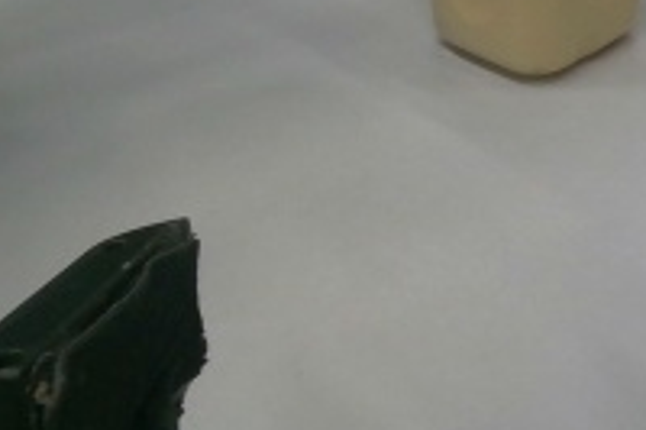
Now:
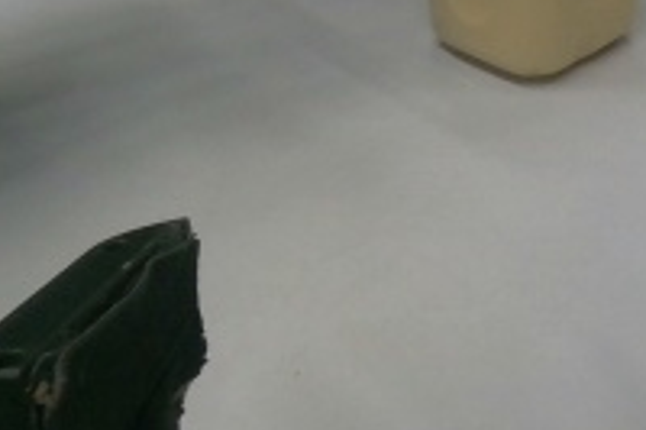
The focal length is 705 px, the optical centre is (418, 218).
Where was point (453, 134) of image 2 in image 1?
[455, 132]
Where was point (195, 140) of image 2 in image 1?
[195, 138]
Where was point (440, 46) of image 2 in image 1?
[443, 45]
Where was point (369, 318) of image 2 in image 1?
[370, 317]
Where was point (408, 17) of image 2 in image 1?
[409, 15]
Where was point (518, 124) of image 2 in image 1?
[519, 122]
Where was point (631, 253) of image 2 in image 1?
[633, 253]
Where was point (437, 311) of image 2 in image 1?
[439, 311]
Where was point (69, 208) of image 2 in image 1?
[68, 206]
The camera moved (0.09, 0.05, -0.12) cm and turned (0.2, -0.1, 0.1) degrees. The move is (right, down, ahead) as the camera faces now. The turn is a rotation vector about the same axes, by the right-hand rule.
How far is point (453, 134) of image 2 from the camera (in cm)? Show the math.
In image 1: (455, 132)
Lens distortion: small
Without the rotation = (455, 132) rotated by (-0.2, 0.1, -0.1) degrees = (456, 134)
Parallax in x = 456 - 453 = 3 px, too small to triangulate
Estimated depth ≈ 30.1 cm
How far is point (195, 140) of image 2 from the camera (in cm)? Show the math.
In image 1: (195, 138)
Lens distortion: small
Without the rotation = (195, 138) rotated by (-0.2, 0.1, -0.1) degrees = (196, 141)
Parallax in x = 196 - 195 = 1 px, too small to triangulate
Estimated depth ≈ 31.5 cm
